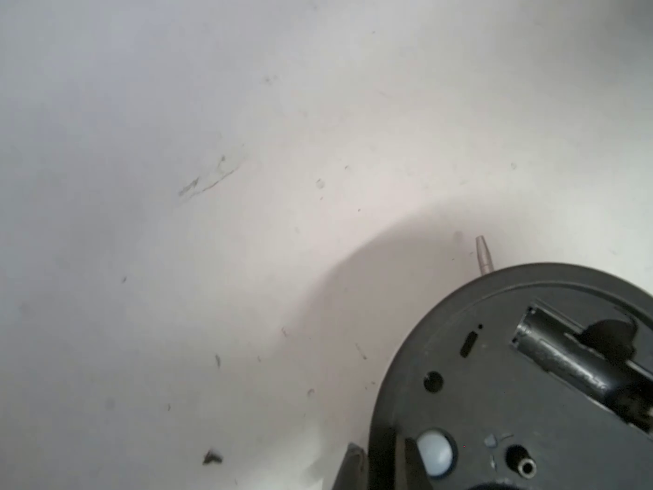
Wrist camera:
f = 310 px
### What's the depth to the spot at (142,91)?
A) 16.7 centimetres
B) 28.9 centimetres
A

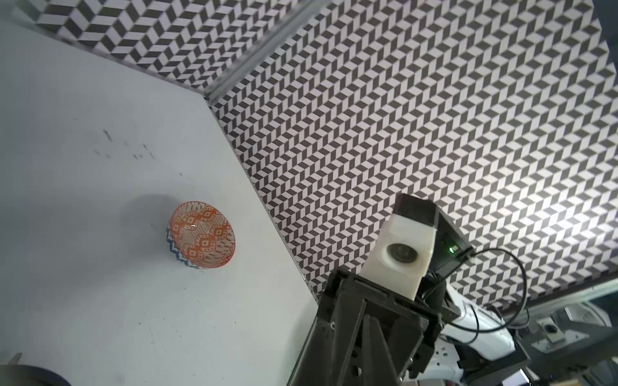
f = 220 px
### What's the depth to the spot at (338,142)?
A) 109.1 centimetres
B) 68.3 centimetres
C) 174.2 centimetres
B

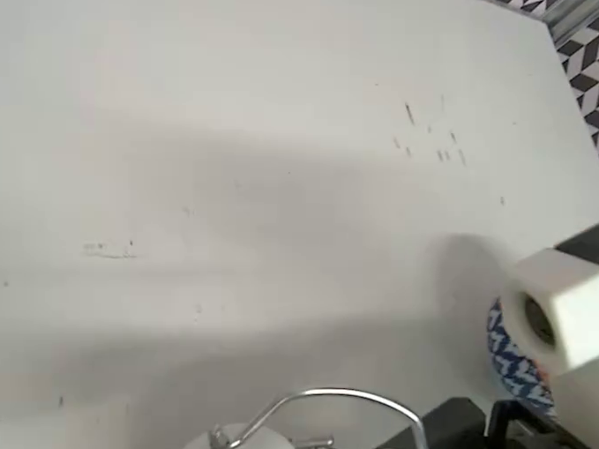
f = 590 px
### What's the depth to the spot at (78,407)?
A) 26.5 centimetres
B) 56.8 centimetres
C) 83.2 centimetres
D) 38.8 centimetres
A

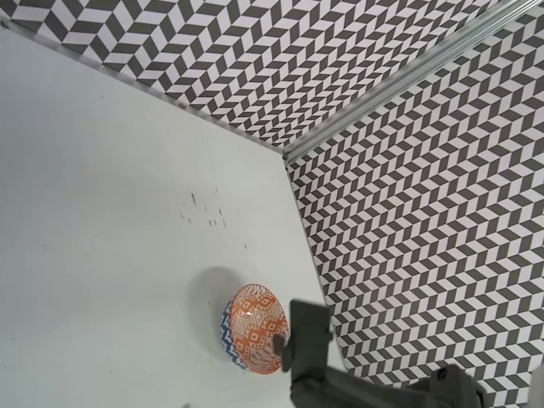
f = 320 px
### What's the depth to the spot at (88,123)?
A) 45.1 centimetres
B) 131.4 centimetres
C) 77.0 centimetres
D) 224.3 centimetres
A

